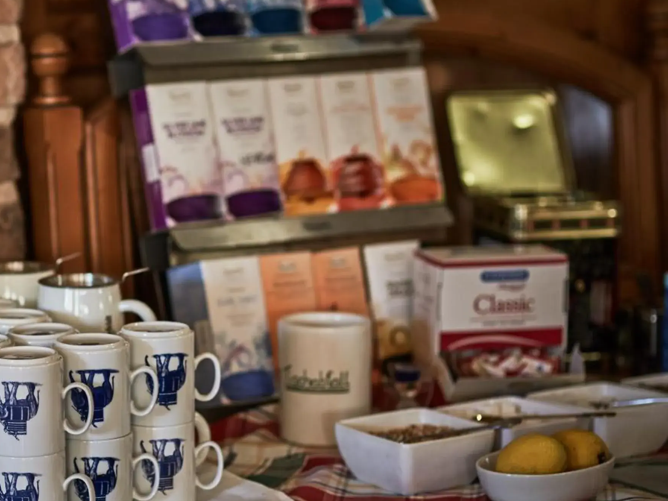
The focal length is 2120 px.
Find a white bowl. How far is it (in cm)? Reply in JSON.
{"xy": [411, 456], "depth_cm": 204.3}
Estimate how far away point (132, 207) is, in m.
2.425
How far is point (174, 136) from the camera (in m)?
2.327
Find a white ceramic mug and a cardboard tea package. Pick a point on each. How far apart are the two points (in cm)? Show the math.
White ceramic mug: at (323, 373), depth ≈ 220.1 cm
Cardboard tea package: at (177, 153), depth ≈ 232.5 cm
Offset in the image plane ≈ 27.7 cm
Depth offset = 232.5 - 220.1 = 12.4 cm
Distance = √(offset in the image plane² + depth offset²) = √(27.7² + 12.4²) = 30.3 cm
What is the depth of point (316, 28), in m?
2.402
